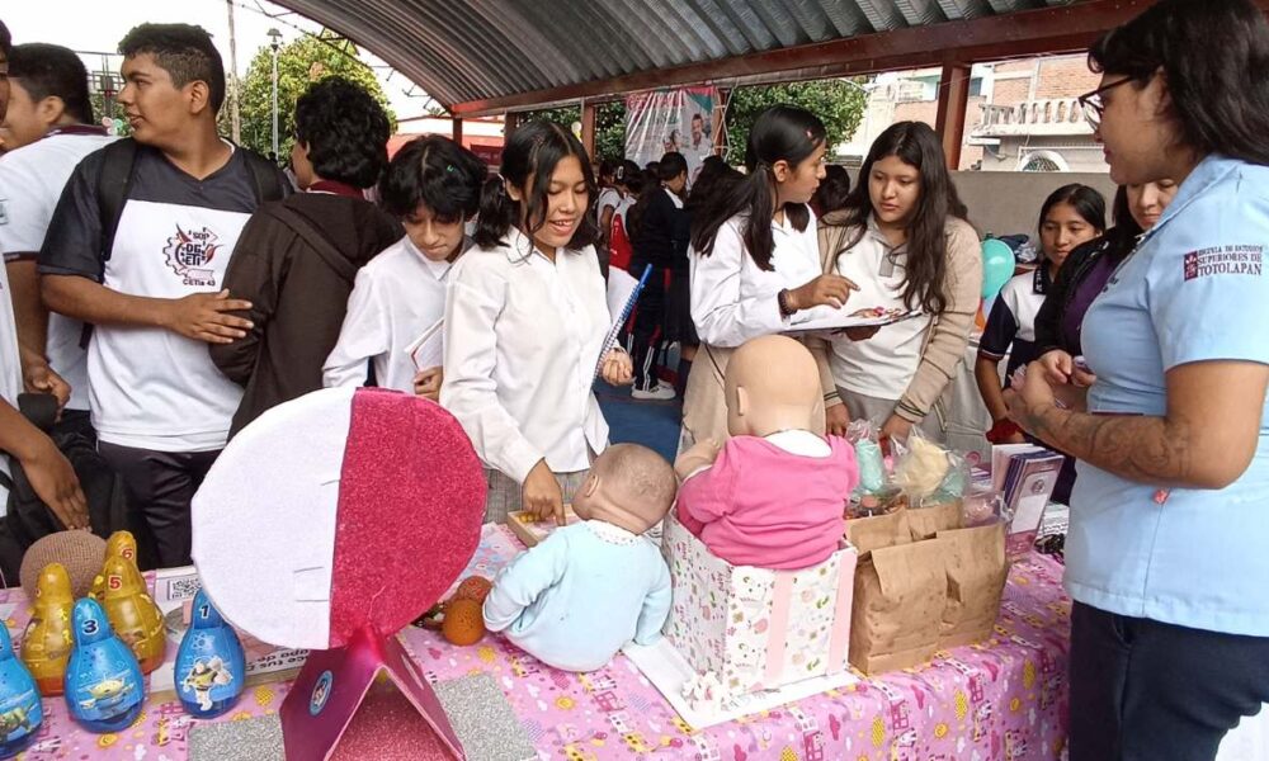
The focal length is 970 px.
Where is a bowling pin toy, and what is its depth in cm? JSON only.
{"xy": [100, 674], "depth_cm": 113.7}
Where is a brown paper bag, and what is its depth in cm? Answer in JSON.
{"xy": [897, 605], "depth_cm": 138.5}
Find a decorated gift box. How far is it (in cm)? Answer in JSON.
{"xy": [758, 615], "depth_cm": 129.3}
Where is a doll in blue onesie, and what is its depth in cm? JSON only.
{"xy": [591, 568], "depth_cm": 132.9}
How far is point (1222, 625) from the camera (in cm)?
117.0
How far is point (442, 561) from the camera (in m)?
1.161
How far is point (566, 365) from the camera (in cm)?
180.2
